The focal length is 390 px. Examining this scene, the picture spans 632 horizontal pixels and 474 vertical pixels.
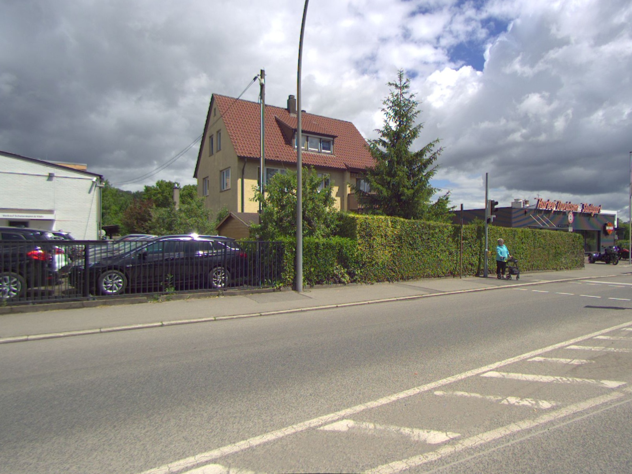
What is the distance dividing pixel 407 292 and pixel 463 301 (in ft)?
5.98

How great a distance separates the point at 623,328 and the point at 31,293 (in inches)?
484

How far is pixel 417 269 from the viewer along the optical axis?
563 inches

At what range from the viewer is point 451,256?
15.4 m

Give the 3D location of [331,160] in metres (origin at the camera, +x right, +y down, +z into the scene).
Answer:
(1.11, -5.33, 28.09)

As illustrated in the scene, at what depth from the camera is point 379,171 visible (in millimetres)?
17936

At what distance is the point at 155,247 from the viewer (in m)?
9.41

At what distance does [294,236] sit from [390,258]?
3993 mm

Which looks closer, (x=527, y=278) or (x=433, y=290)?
(x=433, y=290)

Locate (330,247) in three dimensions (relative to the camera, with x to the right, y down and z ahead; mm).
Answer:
(441, 325, 12034)

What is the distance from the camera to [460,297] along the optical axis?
10.4 meters

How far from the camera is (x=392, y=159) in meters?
18.3

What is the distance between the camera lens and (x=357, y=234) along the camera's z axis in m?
12.6

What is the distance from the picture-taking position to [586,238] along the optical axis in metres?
41.8

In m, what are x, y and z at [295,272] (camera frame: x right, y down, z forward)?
(-0.58, 0.98, 11.18)

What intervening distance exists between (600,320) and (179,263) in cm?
930

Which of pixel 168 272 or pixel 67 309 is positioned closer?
pixel 67 309

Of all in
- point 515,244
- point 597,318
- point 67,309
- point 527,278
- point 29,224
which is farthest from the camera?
point 29,224

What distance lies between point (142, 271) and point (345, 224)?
6.19m

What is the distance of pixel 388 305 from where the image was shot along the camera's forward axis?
29.6 feet

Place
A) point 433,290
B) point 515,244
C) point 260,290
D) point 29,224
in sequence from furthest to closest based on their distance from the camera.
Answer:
point 29,224 > point 515,244 > point 433,290 > point 260,290

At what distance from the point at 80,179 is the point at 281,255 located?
70.7 feet

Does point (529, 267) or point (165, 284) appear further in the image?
point (529, 267)
